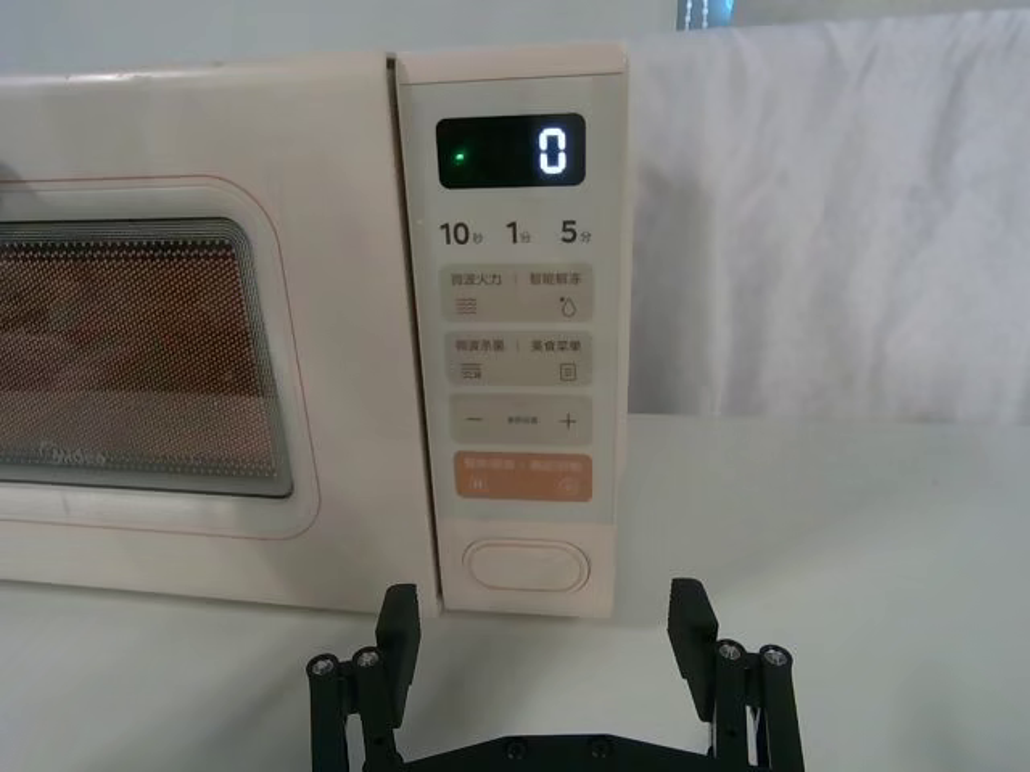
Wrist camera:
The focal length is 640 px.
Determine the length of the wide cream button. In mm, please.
approximately 58 mm

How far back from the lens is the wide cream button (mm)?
approximately 290 mm

